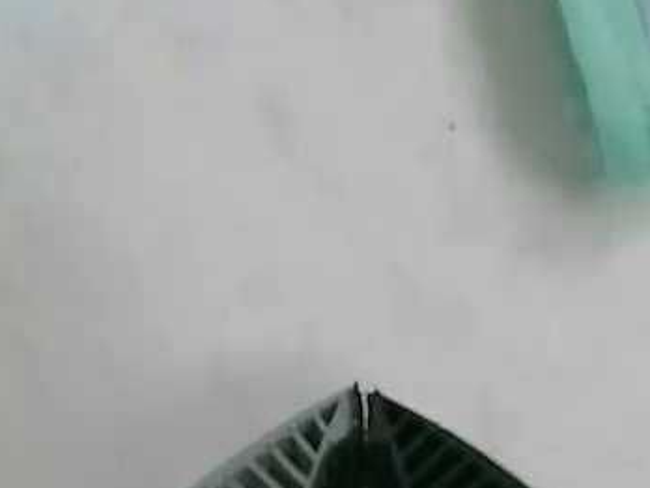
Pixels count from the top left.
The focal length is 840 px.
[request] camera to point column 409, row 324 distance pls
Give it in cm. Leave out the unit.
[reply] 15.2
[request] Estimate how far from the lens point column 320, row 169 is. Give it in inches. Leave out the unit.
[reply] 6.5
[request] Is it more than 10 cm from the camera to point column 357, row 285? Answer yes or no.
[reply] yes
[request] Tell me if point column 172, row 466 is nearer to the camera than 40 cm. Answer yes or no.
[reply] yes
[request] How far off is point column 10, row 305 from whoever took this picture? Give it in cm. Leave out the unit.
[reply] 17.7
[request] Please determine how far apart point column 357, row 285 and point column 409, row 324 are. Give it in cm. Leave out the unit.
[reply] 1.3
